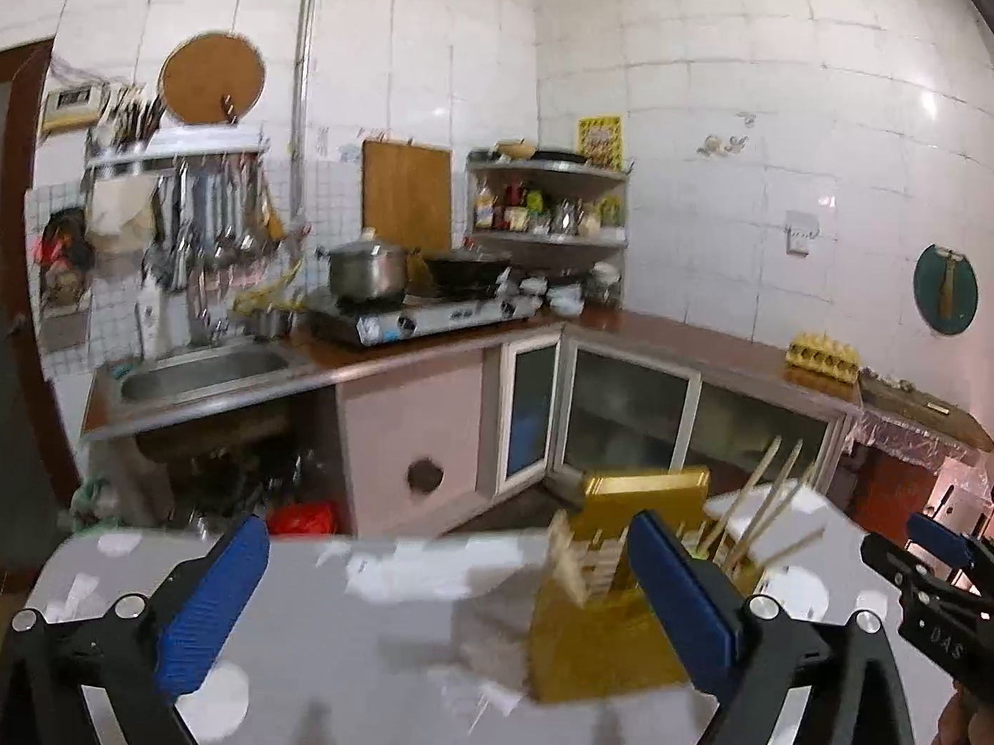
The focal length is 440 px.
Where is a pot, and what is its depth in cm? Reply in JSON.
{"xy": [374, 275], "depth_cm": 122.8}
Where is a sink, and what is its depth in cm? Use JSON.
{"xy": [204, 374], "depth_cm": 99.7}
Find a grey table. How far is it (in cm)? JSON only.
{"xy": [374, 721], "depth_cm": 25.7}
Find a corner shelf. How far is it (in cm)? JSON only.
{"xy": [544, 211], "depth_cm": 186.3}
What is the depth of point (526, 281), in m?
2.070
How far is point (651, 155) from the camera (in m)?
1.617
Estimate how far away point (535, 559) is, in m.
0.424
